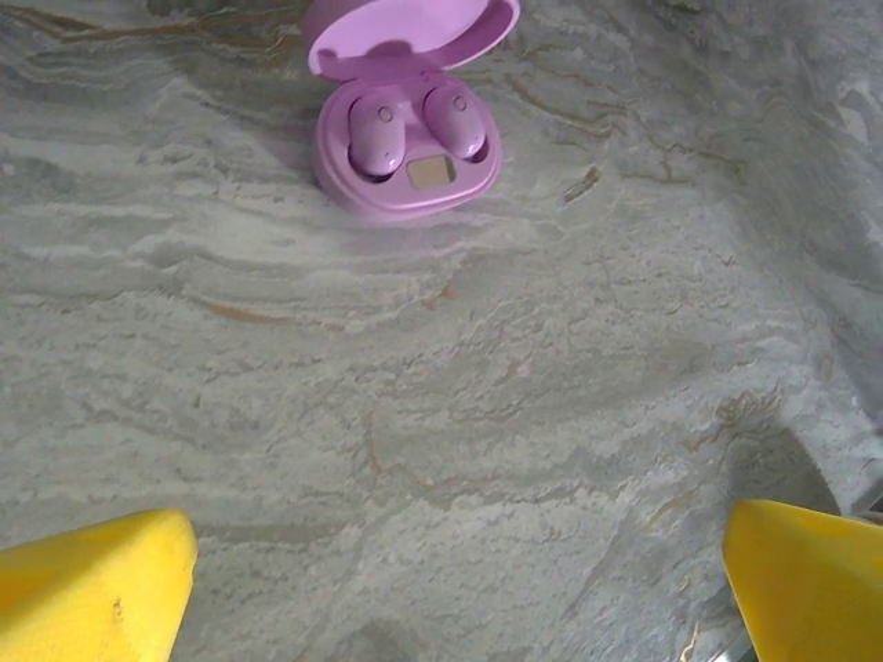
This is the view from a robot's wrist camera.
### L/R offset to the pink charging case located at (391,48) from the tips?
Taken left-right from the claw, the pink charging case is located 1.9 centimetres left.

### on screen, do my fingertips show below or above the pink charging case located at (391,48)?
In the image, the fingertips are below the pink charging case located at (391,48).

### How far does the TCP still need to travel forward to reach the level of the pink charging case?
Along the gripper's pointing direction, the pink charging case lies ahead of the fingertips by 10.5 centimetres.

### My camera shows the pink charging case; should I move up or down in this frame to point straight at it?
To point right at the pink charging case, the image-frame shift for the gripper is up.

